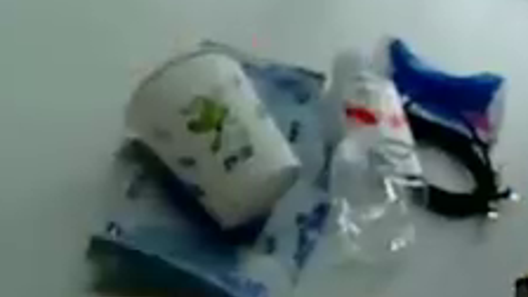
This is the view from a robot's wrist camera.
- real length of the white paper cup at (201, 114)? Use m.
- around 0.091 m
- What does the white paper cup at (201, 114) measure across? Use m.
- around 0.059 m
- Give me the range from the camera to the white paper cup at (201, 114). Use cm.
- around 25.2 cm
